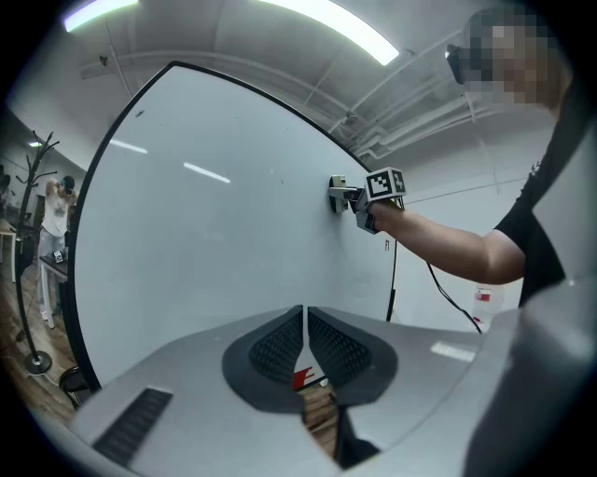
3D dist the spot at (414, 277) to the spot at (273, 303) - 185 centimetres
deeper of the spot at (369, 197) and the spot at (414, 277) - the spot at (414, 277)
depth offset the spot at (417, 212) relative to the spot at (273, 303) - 125 centimetres
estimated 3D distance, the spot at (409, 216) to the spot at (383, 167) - 254 centimetres
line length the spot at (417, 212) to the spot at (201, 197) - 221 centimetres
